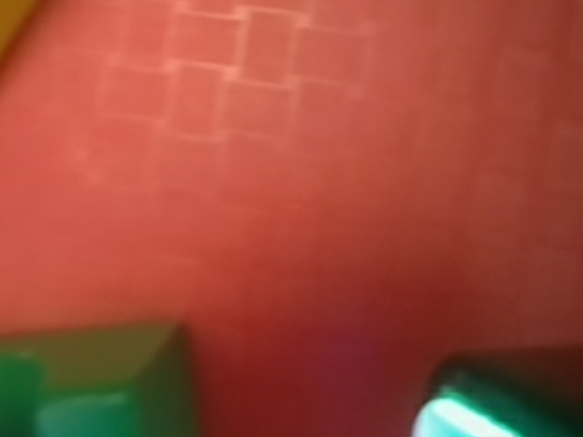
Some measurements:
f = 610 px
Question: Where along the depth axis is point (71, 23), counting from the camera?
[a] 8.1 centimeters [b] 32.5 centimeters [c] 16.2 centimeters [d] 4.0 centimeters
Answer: [a]

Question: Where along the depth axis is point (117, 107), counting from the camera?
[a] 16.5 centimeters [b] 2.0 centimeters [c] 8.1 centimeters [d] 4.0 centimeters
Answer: [c]

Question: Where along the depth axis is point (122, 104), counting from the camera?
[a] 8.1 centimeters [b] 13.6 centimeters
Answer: [a]

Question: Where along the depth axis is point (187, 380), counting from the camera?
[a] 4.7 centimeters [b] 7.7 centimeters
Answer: [b]

